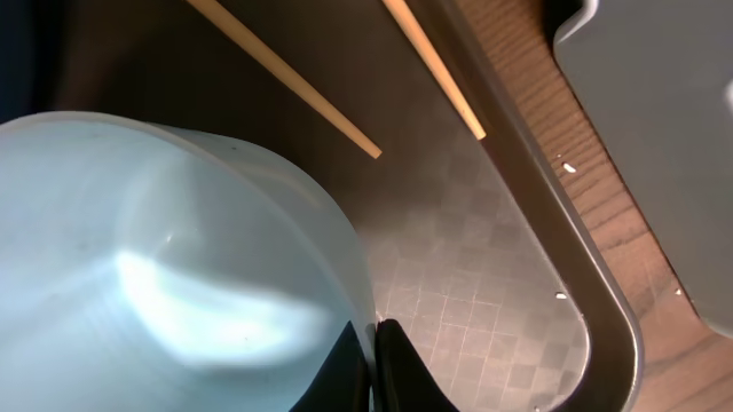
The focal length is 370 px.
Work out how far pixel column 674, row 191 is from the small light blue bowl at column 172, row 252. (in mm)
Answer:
186
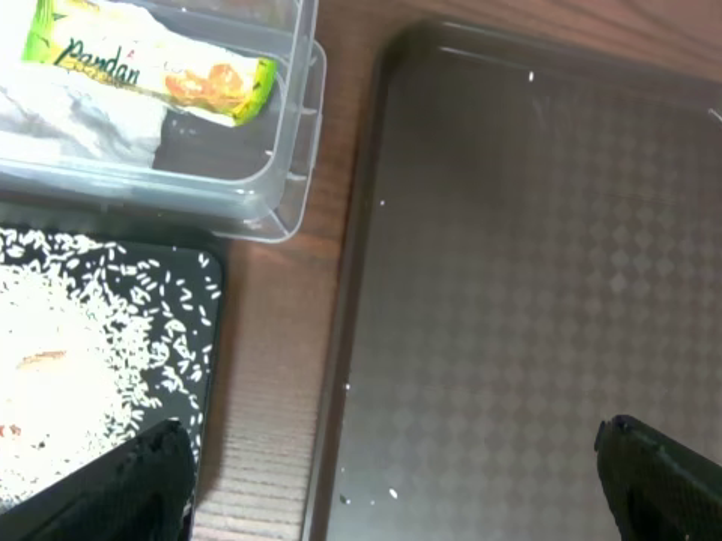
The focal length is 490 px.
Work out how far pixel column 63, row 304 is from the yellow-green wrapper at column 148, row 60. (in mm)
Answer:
154
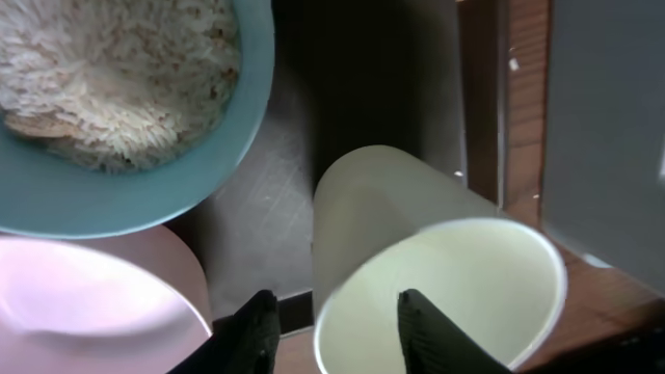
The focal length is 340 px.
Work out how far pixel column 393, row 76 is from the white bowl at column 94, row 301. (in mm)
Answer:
179
